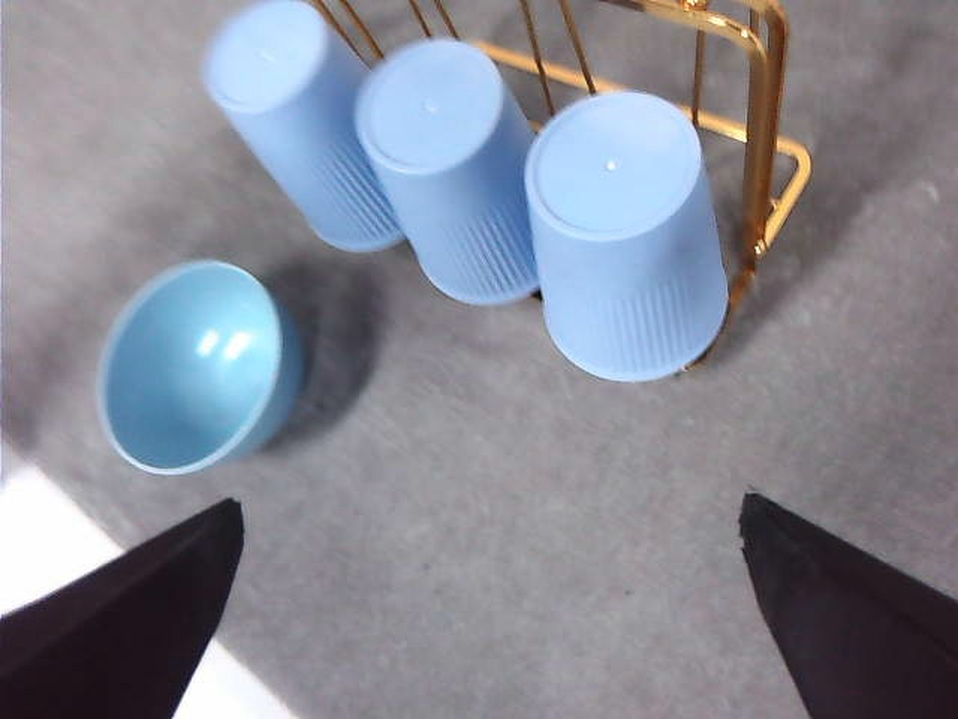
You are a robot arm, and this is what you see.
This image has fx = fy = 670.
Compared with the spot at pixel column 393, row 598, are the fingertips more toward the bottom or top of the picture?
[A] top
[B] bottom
[A]
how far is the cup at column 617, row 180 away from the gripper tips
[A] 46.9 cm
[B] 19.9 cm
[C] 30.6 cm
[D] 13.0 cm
[D]
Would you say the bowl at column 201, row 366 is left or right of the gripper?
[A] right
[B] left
[B]
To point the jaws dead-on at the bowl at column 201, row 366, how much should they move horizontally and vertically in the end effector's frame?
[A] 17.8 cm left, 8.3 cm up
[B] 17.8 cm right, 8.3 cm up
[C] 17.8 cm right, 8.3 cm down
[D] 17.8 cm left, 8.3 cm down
[D]
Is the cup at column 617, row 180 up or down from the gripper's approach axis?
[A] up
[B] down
[A]
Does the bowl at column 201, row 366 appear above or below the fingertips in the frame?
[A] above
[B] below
[A]
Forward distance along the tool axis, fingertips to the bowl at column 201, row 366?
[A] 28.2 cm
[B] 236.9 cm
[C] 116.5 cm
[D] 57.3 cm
[A]
